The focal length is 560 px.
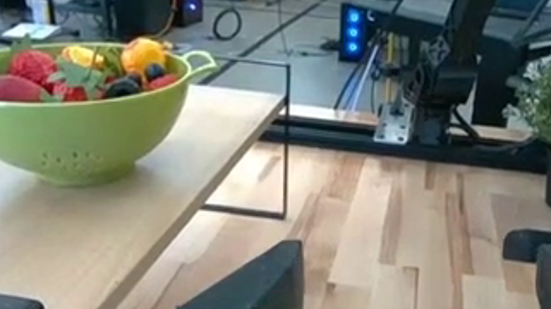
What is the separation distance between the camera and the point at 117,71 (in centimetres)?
41.7

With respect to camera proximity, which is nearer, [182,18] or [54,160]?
[54,160]

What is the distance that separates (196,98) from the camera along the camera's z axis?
20.91 inches

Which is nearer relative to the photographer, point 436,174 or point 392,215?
point 392,215

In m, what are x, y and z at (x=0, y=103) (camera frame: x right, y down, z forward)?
(-0.153, -0.028, 0.346)

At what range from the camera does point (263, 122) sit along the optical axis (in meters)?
0.494

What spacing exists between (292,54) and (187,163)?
326.5cm

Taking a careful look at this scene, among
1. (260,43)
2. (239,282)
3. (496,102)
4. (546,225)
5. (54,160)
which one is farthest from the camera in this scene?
(260,43)

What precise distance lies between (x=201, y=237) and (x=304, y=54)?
311.4cm

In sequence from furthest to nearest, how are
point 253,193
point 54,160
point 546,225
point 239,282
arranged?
point 253,193 → point 546,225 → point 54,160 → point 239,282

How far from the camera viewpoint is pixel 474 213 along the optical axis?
63.9cm

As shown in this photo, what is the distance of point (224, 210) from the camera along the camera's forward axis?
65.7 cm

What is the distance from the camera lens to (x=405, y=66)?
83.8 centimetres

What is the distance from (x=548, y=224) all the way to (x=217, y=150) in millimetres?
415

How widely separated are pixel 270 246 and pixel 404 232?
0.150 metres

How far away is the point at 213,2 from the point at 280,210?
13.380 feet

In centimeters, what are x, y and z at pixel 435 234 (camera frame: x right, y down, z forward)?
(18.0, 9.0, 60.5)

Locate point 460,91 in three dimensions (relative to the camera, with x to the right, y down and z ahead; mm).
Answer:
(256, -87, 741)

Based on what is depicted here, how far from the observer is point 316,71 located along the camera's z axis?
133.33 inches

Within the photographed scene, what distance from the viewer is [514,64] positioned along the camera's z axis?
3.105ft

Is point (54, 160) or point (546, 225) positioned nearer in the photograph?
point (54, 160)

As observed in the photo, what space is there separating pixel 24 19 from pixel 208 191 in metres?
3.940

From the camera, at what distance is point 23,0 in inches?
153.56
